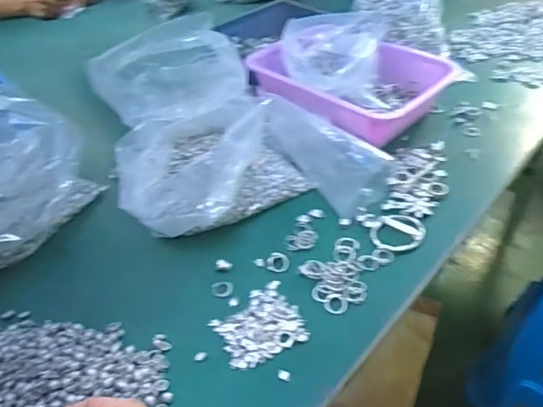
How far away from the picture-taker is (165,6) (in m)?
1.120

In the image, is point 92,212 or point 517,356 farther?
point 517,356

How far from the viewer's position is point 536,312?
1.008 m

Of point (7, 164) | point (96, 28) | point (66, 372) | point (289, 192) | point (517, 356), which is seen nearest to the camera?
point (66, 372)

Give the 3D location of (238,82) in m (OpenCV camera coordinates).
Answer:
(-0.042, -0.153, 0.611)

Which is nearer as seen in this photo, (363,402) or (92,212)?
(92,212)

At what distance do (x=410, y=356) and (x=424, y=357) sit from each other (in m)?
0.052

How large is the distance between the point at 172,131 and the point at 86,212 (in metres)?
0.175

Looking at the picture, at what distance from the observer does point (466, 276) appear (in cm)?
144.2

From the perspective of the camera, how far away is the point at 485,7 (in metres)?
1.143

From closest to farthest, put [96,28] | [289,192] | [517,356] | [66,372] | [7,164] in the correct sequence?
[66,372] < [7,164] < [289,192] < [517,356] < [96,28]

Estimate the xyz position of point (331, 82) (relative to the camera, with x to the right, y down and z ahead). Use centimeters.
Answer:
(9.1, -18.2, 72.9)

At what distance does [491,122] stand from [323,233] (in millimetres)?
372

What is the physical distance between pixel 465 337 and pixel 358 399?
40.4cm

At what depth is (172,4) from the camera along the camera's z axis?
1.133 m

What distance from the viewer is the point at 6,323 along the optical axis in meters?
0.548

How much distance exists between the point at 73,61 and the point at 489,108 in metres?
0.835

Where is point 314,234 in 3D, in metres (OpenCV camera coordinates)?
(0.055, 0.039, 0.608)

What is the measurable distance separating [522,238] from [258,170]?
1.285 metres

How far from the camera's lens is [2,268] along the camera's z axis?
0.640 meters

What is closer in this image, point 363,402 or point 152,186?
point 152,186

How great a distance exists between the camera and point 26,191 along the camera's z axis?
0.589m

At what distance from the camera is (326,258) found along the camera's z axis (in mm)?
585
